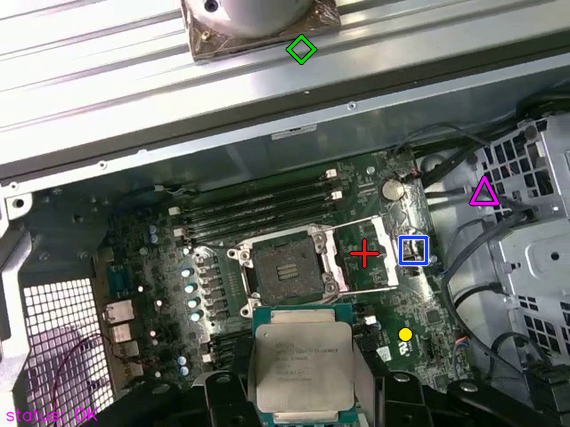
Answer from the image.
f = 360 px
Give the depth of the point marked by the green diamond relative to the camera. ~369 millimeters.
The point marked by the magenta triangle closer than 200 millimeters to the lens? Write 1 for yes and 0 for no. 0
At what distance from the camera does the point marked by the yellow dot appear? ~324 millimeters.
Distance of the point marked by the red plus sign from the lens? ~330 millimeters.
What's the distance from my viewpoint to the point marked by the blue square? ~329 millimeters.
